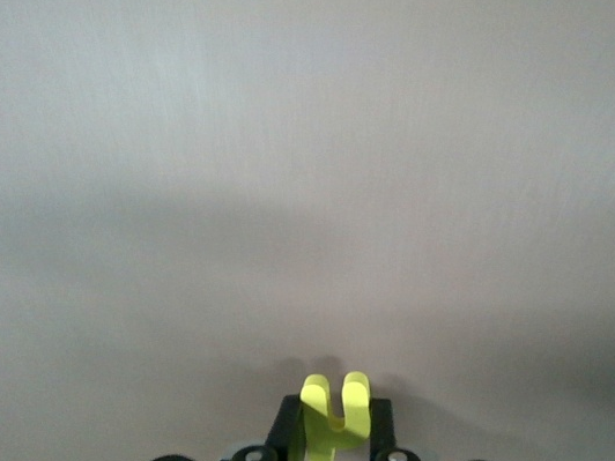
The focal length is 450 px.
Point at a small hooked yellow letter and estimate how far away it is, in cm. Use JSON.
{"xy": [330, 431], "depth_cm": 15.1}
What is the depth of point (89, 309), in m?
0.180
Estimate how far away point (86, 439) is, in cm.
18.6
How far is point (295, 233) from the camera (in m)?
0.173
